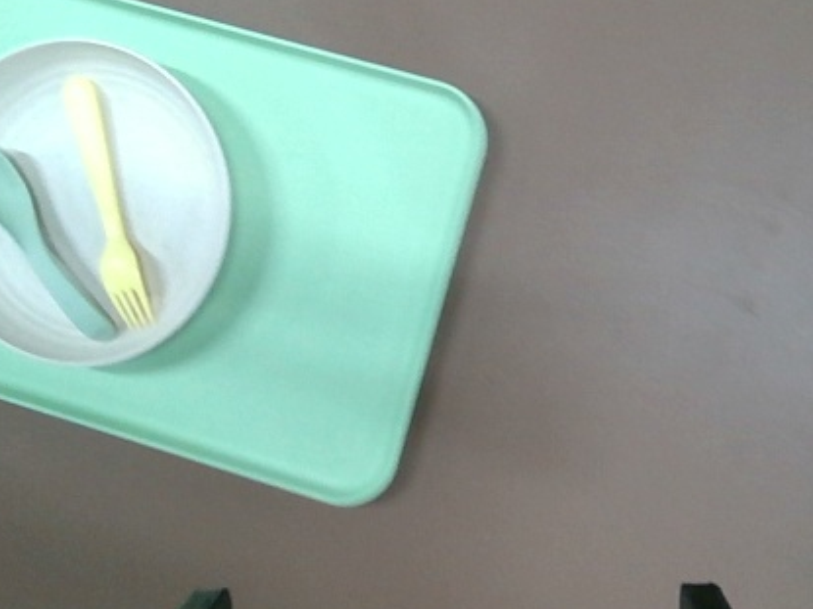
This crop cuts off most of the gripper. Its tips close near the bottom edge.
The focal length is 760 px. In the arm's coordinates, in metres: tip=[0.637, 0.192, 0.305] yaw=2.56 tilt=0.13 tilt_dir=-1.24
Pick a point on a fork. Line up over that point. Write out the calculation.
Fork: pixel (118, 263)
Spot straight below the gripper: (536, 402)
Error right in the image ≈ -0.259 m
Error up in the image ≈ 0.090 m
Image right, in the arm's axes = (cos(yaw), sin(yaw)) = (cos(2.56), sin(2.56)) = (-0.836, 0.549)
Image up, in the arm's axes = (-sin(yaw), cos(yaw)) = (-0.549, -0.836)
Move = error right × image right + error up × image up = -0.259 × (-0.836, 0.549) + 0.090 × (-0.549, -0.836) = (0.167, -0.217) m
Target = tip + move = (0.637, 0.192) + (0.167, -0.217) = (0.804, -0.025) m
Distance to move = √(0.167² + (-0.217)²) = 0.274 m
Lined up before the move (within 0.02 m)? 0.274 ≥ 0.02, so no
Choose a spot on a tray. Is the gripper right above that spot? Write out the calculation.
Tray: pixel (288, 384)
Spot straight below the gripper: (536, 402)
Error right in the image ≈ -0.154 m
Error up in the image ≈ 0.012 m
Image right, in the arm's axes = (cos(yaw), sin(yaw)) = (cos(2.56), sin(2.56)) = (-0.836, 0.549)
Image up, in the arm's axes = (-sin(yaw), cos(yaw)) = (-0.549, -0.836)
Move = error right × image right + error up × image up = -0.154 × (-0.836, 0.549) + 0.012 × (-0.549, -0.836) = (0.122, -0.095) m
Target = tip + move = (0.637, 0.192) + (0.122, -0.095) = (0.759, 0.097) m
Distance to move = √(0.122² + (-0.095)²) = 0.155 m
Lined up (within 0.02 m)? 0.155 ≥ 0.02, so no
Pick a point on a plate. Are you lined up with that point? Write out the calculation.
Plate: pixel (165, 149)
Spot straight below the gripper: (536, 402)
Error right in the image ≈ -0.228 m
Error up in the image ≈ 0.160 m
Image right, in the arm's axes = (cos(yaw), sin(yaw)) = (cos(2.56), sin(2.56)) = (-0.836, 0.549)
Image up, in the arm's axes = (-sin(yaw), cos(yaw)) = (-0.549, -0.836)
Move = error right × image right + error up × image up = -0.228 × (-0.836, 0.549) + 0.160 × (-0.549, -0.836) = (0.103, -0.259) m
Target = tip + move = (0.637, 0.192) + (0.103, -0.259) = (0.740, -0.067) m
Distance to move = √(0.103² + (-0.259)²) = 0.279 m
Lined up (within 0.02 m)? 0.279 ≥ 0.02, so no
